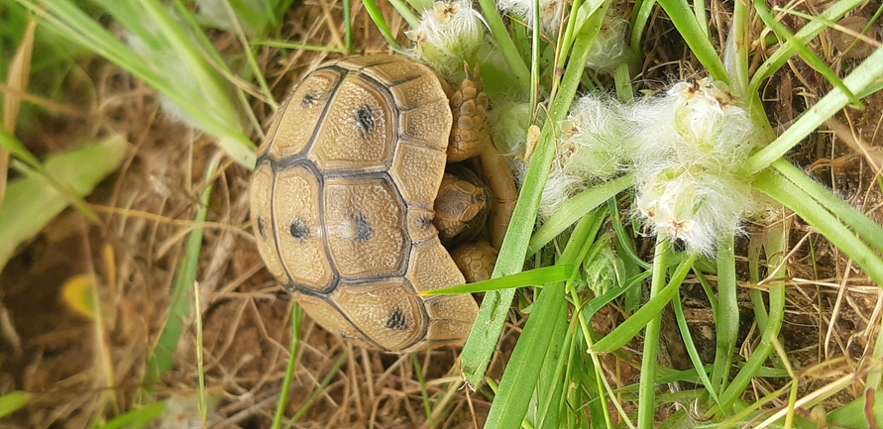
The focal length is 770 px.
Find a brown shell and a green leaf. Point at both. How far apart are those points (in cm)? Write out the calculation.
Brown shell: at (362, 204), depth ≈ 11.2 cm
Green leaf: at (510, 280), depth ≈ 9.8 cm
Offset across the image ≈ 2.3 cm
Depth offset = 11.2 - 9.8 = 1.4 cm
Straight-line distance = sqrt(offset across the image^2 + depth offset^2) = sqrt(2.3^2 + 1.4^2) = 2.7 cm
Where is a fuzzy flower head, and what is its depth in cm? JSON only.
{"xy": [693, 162], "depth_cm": 9.4}
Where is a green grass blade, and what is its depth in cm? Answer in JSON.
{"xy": [519, 231], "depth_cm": 10.3}
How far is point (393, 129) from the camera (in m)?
0.112
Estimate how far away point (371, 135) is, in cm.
11.2
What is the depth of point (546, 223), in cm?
10.8
